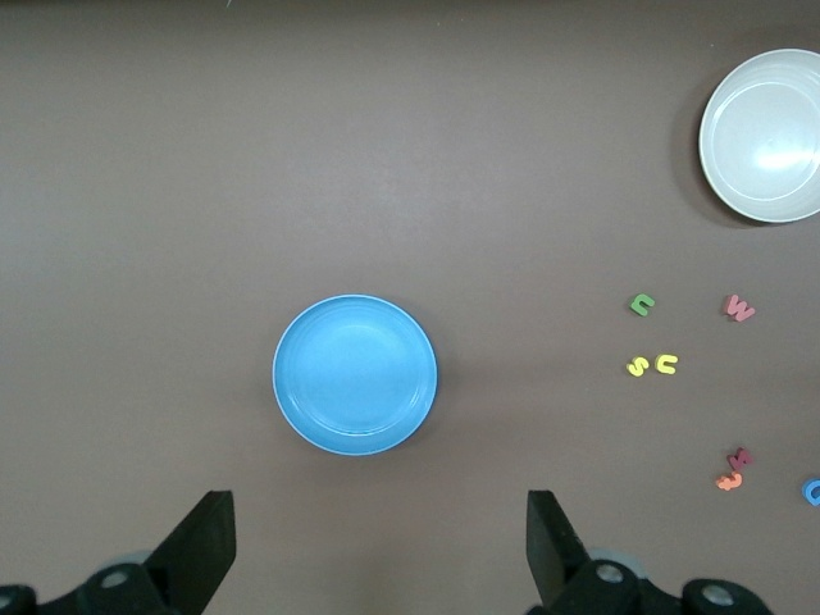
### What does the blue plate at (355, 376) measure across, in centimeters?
20.0 cm

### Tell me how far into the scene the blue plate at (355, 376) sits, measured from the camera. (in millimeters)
618 mm

